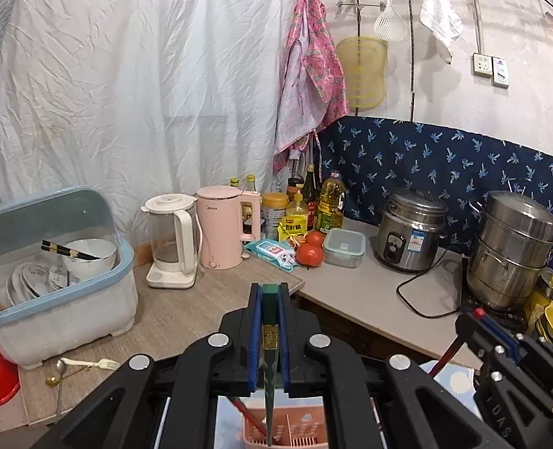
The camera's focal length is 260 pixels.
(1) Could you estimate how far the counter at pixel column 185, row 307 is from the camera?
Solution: about 0.60 meters
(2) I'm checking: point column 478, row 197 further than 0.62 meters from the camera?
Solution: yes
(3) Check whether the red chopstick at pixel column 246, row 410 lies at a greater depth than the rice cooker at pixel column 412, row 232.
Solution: no
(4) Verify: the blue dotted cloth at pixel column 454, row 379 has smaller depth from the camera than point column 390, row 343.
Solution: yes
